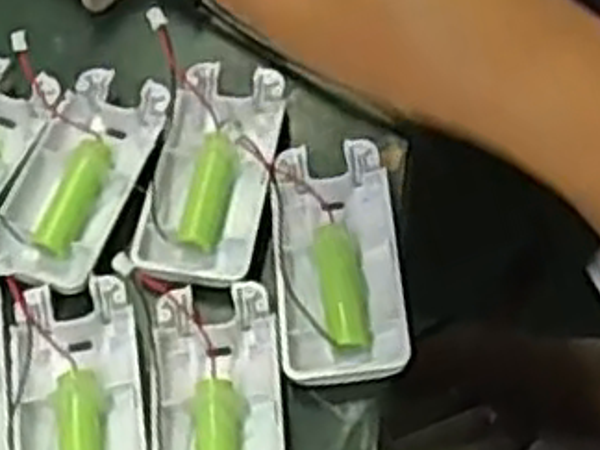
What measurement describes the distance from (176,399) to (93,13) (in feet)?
0.596

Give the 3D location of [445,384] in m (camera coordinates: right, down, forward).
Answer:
(0.126, 0.137, 1.014)

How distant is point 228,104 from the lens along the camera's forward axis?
1.536 feet

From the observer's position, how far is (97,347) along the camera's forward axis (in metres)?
0.433

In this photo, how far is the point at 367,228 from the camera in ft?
1.453

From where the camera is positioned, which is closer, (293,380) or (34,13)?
(293,380)

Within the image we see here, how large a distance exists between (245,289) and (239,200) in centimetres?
4.4

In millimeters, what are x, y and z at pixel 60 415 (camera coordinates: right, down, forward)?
(-84, 67, 412)

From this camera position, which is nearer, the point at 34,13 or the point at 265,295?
the point at 265,295

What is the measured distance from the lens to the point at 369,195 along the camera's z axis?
1.464ft

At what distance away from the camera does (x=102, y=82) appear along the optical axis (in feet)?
1.558

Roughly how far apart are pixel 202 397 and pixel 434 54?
0.154 m

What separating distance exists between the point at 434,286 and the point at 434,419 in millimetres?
115

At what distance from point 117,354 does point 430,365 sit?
61.6 cm

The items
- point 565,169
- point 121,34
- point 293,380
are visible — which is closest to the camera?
point 565,169

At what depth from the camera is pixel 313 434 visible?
418 millimetres

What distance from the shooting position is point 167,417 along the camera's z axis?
416mm

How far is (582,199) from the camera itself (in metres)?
0.328

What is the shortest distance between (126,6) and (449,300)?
56.6 centimetres

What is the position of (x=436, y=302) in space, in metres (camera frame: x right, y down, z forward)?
(0.118, 0.067, 1.009)

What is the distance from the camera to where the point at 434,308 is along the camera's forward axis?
3.311 feet

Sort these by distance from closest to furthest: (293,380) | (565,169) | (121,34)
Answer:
(565,169) < (293,380) < (121,34)
